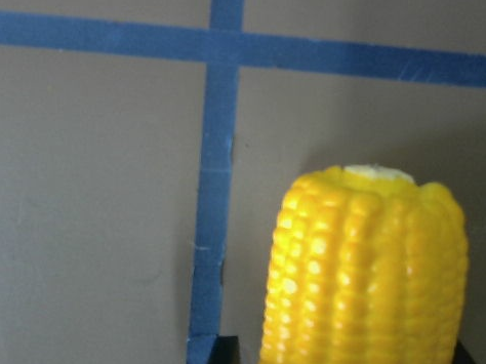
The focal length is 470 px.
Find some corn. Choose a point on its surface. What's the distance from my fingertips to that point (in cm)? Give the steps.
Where the fingertips would meet: pixel (332, 358), depth ≈ 16.0 cm
Corn: pixel (367, 269), depth ≈ 10.6 cm
Ahead = object depth − fingertip depth = 10.6 − 16.0 = -5.4 cm
Right of the fingertips ≈ 0.4 cm
Down from the fingertips ≈ -4.0 cm
Straight-line distance = √(ahead² + right² + down²) = √((-5.4)² + 0.4² + (-4.0)²) = 6.7 cm
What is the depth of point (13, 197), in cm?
14.9
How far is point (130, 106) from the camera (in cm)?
14.5
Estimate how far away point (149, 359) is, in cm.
15.7
